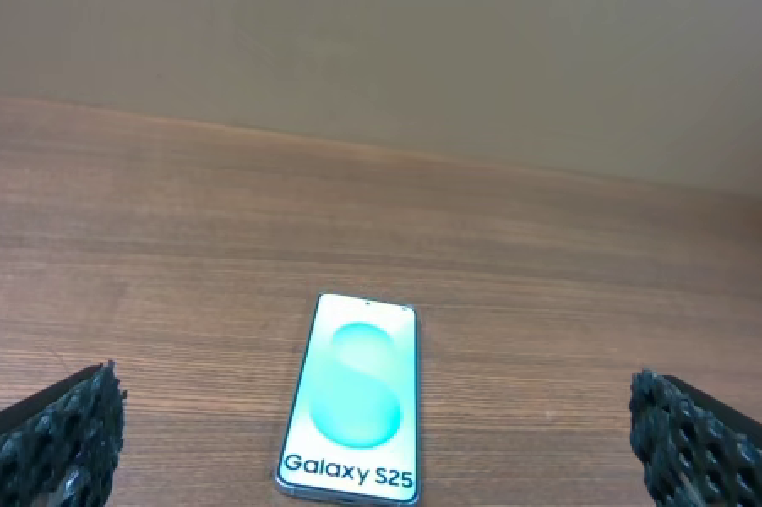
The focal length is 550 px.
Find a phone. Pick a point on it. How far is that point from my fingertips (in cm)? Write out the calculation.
Where the fingertips would meet: at (382, 399), depth ≈ 9.5 cm
Phone: at (350, 447), depth ≈ 28.1 cm
Forward = object depth − fingertip depth = 28.1 − 9.5 = 18.6 cm
Right of the fingertips ≈ -1.8 cm
Down from the fingertips ≈ 9.0 cm
Straight-line distance = √(forward² + right² + down²) = √(18.6² + (-1.8)² + 9.0²) = 20.7 cm
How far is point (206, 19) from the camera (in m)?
0.544
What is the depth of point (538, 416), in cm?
33.2
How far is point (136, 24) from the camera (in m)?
0.538
